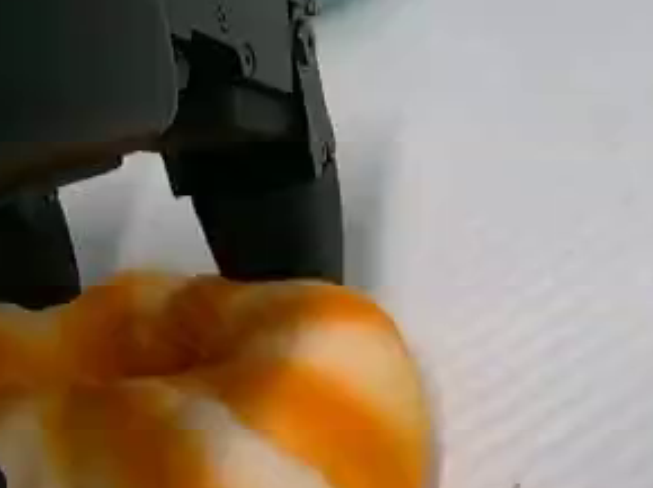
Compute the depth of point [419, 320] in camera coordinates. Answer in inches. 6.6
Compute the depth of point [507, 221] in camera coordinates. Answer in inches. 6.9
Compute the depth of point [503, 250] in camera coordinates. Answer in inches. 6.8
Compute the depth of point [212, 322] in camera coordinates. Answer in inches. 5.4
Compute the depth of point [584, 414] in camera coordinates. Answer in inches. 5.9
